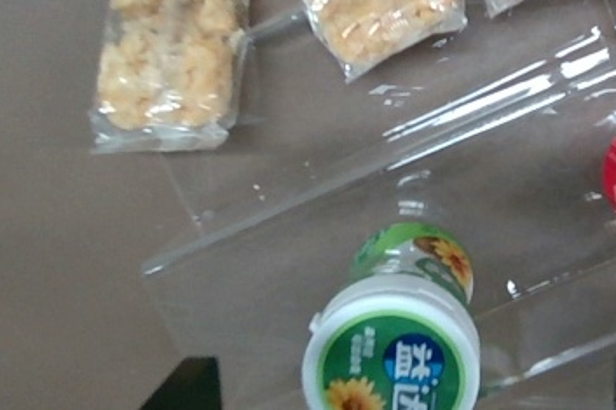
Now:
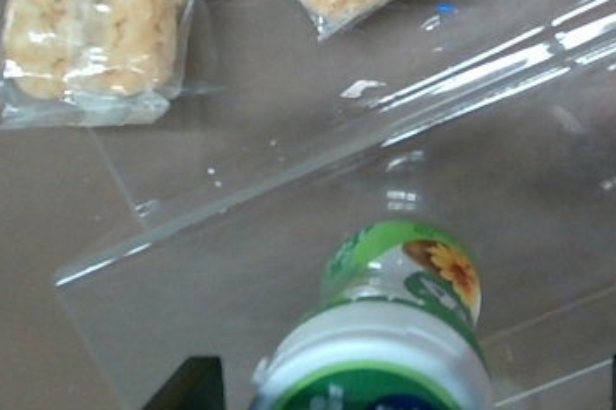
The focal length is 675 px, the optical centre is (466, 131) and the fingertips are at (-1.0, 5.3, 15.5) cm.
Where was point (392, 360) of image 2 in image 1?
[407, 310]
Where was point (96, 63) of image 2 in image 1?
[173, 102]
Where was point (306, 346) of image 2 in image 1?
[347, 302]
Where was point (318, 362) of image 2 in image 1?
[356, 312]
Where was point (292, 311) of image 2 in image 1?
[326, 293]
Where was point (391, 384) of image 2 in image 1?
[407, 326]
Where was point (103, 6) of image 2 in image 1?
[178, 56]
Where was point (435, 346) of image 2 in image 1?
[438, 302]
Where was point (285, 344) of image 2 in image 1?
[332, 302]
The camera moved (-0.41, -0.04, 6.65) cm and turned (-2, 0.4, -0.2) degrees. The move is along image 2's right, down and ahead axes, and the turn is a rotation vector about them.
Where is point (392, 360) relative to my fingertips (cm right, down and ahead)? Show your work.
In image 1: (407, 310)
Lens distortion: small
With the camera's turn undone = (407, 310) rotated by (2, -0.4, 0.2) degrees = (402, 285)
Parallax in y = 285 - 360 = -75 px
Pixels from centre = 285 - 131 = 154 px
Depth = (focal length * move down - pixels from centre * move ahead) / parallax = (675 * (-0.04) - 154 * 6.65) / (-75) = (-27 - 1024.1) / (-75) = -1051.1 / (-75) = 14.0 cm
Right of the camera = (x - centre x) * depth / focal length = (392 - 466) * 14.0 / 675 = -1.5 cm
Down from the camera = (y - centre y) * depth / focal length = (360 - 131) * 14.0 / 675 = 4.7 cm
From the fingertips = (right, down, depth) - fingertips = (-1.5, 4.7, 14.0) - (-1.0, 5.3, 15.5) = (-0.5, -0.6, -1.5) cm
Between the fingers? yes
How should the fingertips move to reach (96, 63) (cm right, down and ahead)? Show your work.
In image 1: (173, 102)
Lens distortion: small
With the camera's turn undone = (173, 102) rotated by (2, -0.4, 0.2) degrees = (167, 77)
Parallax in x = 167 - 96 = 71 px
Pixels from centre = 167 - 466 = -299 px
Depth = (focal length * move right - pixels from centre * move ahead) / parallax = (675 * (-0.41) - (-299) * 6.65) / 71 = (-276.75 - (-1988.35)) / 71 = 1711.6 / 71 = 24.1 cm
Right of the camera = (x - centre x) * depth / focal length = (96 - 466) * 24.1 / 675 = -13.2 cm
Down from the camera = (y - centre y) * depth / focal length = (63 - 131) * 24.1 / 675 = -2.4 cm
From the fingertips = (right, down, depth) - fingertips = (-13.2, -2.4, 24.1) - (-1.0, 5.3, 15.5) = (-12.2, -7.7, 8.6) cm
Between the fingers? no
